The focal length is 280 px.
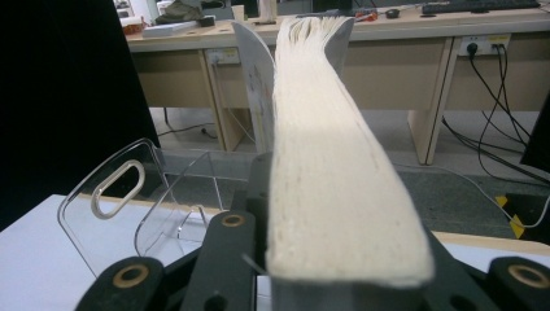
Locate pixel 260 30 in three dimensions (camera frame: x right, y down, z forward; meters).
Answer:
(-0.072, -0.612, 1.369)

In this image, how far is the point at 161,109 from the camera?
2.52 meters

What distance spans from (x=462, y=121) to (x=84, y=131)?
7.372 ft

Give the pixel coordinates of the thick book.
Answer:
(337,175)

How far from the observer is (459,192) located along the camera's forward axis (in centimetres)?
133.5

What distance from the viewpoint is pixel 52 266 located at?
38.2 cm

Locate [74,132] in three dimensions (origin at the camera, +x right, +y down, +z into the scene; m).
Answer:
(-0.982, -0.114, 1.372)

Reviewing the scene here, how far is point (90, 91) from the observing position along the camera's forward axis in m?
1.30

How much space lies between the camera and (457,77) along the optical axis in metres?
1.26

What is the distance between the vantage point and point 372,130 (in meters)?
1.93

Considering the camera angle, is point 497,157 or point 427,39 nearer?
point 427,39

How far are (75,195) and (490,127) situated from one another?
215.8 cm

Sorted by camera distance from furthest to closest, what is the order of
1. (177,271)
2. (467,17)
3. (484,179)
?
(484,179), (467,17), (177,271)

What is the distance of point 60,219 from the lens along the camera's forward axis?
25.4 centimetres

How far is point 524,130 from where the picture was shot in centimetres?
135.6

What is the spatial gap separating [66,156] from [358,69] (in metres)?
1.47

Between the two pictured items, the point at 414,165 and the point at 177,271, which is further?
the point at 414,165

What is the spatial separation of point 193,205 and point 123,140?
1.26 metres
